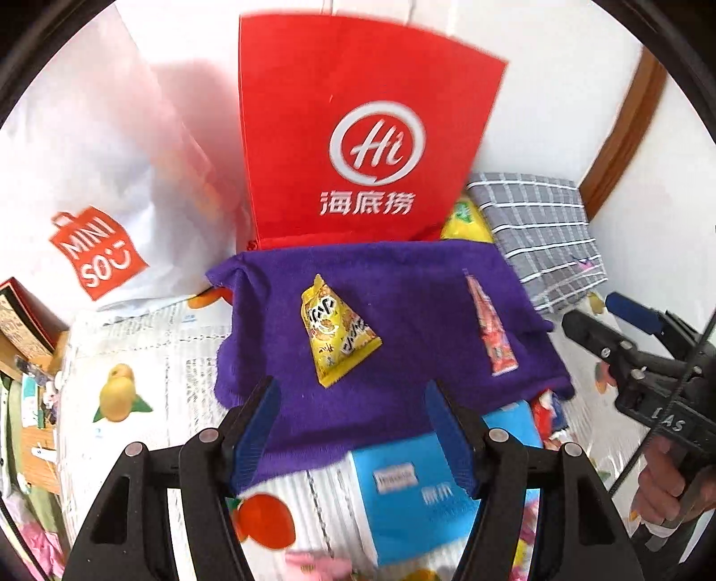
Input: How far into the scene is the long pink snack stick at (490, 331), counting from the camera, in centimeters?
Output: 27.3cm.
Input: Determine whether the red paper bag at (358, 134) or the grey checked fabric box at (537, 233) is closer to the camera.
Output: The red paper bag.
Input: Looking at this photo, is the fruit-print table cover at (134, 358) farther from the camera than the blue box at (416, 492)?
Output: Yep.
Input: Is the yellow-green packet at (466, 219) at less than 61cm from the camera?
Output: Yep.
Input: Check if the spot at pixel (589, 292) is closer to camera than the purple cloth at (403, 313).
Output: Nope.
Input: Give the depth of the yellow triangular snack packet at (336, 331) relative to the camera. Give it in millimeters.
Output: 223mm.
